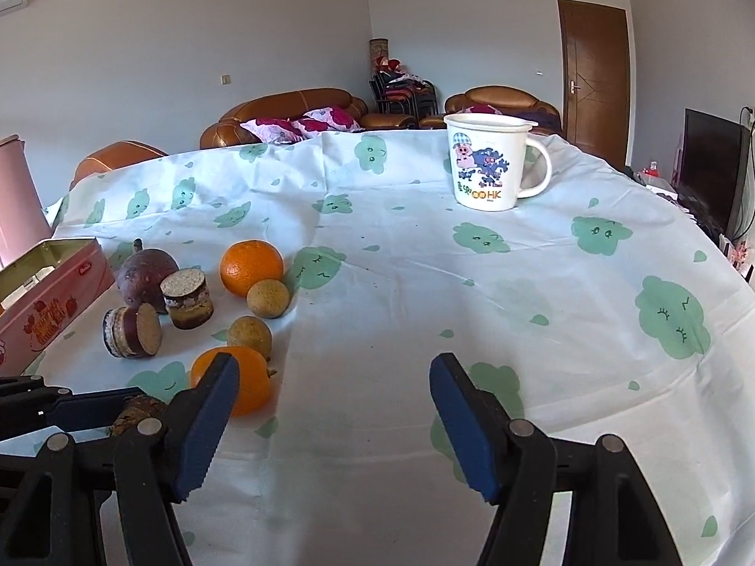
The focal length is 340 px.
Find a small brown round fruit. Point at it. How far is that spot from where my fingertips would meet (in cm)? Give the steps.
Where the fingertips would meet: at (336, 363), depth ≈ 12.9 cm
Small brown round fruit: at (268, 298), depth ≈ 21.5 cm
Ahead = object depth - fingertip depth = 21.5 - 12.9 = 8.6 cm
Right of the fingertips ≈ -4.2 cm
Down from the fingertips ≈ -1.8 cm
Total distance = √(ahead² + right² + down²) = √(8.6² + (-4.2)² + (-1.8)²) = 9.7 cm
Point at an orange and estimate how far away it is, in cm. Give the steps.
Position in the image: (253, 261)
Edge pixels: (221, 280), (278, 252)
Size in the image = √((278 - 221)² + (280 - 252)²) = 64 px
True size ≈ 4.6 cm
Distance from the camera = focal length × true size / size in the image = 340 × 4.6 / 64 = 24.4 cm
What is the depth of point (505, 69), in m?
3.24
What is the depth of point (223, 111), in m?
2.75
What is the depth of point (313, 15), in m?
3.17
